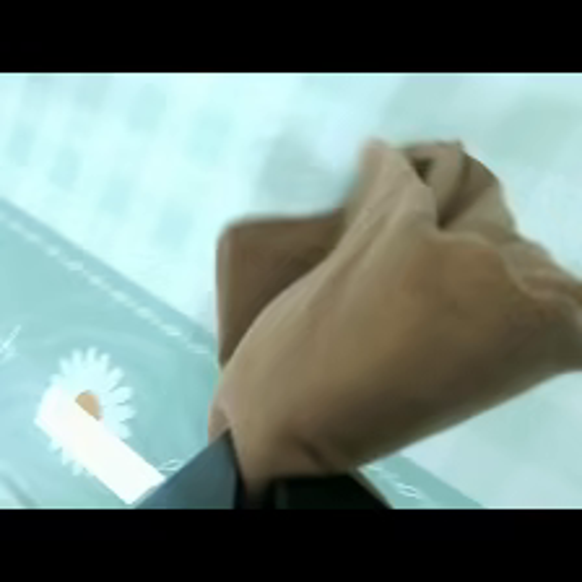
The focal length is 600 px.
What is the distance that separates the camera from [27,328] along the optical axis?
0.631m

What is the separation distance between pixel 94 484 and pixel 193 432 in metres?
0.138

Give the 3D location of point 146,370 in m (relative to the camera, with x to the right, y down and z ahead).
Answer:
(-0.096, 0.043, 0.540)

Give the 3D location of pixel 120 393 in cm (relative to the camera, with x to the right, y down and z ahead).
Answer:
(-12.4, 6.6, 56.0)

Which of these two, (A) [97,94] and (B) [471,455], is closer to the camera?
(B) [471,455]

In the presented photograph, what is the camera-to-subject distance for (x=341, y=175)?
42.6 cm

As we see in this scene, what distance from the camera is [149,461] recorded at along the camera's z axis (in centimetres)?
54.2

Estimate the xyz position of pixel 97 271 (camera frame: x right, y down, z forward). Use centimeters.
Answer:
(-14.9, -5.0, 57.2)

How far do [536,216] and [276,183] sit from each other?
0.187 metres

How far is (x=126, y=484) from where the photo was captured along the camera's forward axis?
0.559 meters

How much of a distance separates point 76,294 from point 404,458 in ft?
1.152

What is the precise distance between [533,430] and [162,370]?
11.90 inches

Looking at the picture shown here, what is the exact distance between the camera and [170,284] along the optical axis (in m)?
0.522

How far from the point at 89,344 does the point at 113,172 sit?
165 mm

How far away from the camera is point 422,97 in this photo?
39.3 cm

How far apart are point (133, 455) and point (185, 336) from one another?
129 mm

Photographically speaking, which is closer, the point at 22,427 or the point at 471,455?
the point at 471,455

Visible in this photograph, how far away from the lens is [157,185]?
0.525 m

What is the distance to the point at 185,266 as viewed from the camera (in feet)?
1.679

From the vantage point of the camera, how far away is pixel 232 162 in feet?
1.575
